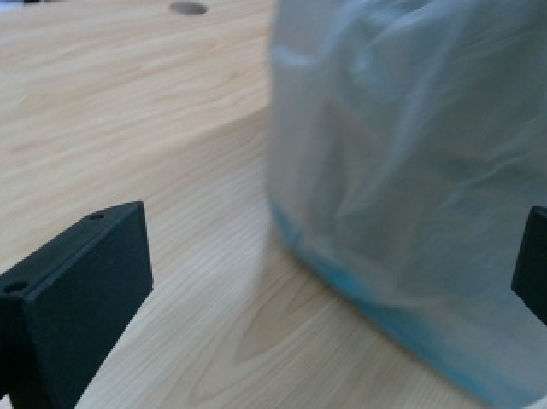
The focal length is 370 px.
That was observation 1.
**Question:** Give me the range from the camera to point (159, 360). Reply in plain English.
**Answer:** Approximately 188 millimeters.

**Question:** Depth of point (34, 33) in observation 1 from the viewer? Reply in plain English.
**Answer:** Approximately 398 millimeters.

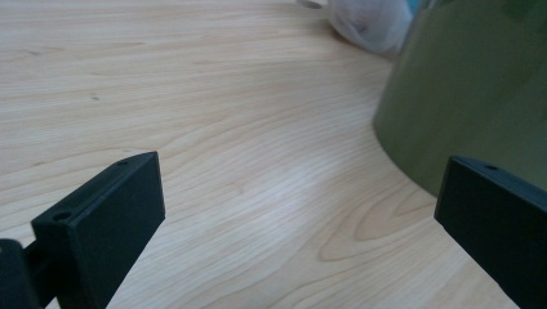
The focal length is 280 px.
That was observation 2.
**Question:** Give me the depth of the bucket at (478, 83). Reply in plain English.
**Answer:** 165 millimeters from the camera.

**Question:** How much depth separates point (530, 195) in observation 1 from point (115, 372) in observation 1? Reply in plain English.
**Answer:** 60 millimeters, approximately.

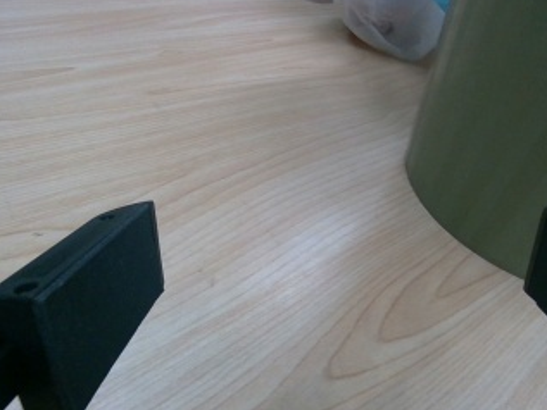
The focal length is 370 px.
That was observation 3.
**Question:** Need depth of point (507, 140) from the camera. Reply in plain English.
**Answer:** Roughly 159 millimeters from the viewpoint.

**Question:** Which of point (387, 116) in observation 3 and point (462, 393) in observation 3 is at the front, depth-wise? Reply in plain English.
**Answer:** The closer one is point (462, 393) in observation 3.

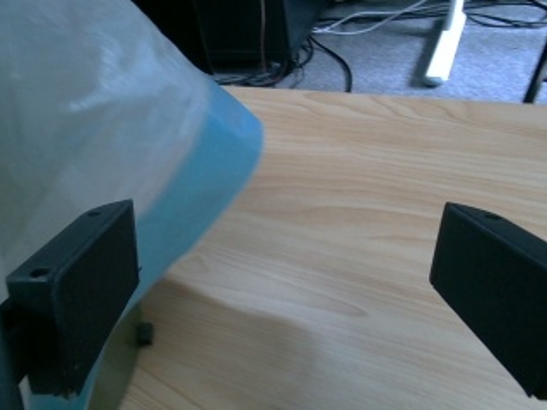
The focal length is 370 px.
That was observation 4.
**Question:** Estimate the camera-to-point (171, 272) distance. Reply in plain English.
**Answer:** I'd estimate 223 millimeters.

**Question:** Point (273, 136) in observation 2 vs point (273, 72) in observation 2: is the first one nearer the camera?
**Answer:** Yes.

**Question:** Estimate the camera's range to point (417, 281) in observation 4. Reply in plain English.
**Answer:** 195 millimeters, roughly.

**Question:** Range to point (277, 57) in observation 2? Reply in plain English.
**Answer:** Its depth is about 325 millimeters.

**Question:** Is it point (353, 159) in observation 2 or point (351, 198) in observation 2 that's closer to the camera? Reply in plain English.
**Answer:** Point (351, 198) in observation 2.

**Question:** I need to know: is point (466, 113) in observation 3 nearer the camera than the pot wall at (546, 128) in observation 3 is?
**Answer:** No.

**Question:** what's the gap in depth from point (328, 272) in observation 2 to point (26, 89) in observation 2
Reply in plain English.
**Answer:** It's 60 millimeters farther away.

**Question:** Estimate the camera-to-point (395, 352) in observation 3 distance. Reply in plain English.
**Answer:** Point (395, 352) in observation 3 sits about 151 millimeters away.

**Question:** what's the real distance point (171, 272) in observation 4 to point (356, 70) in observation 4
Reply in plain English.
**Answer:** That's roughly 1369 millimeters.

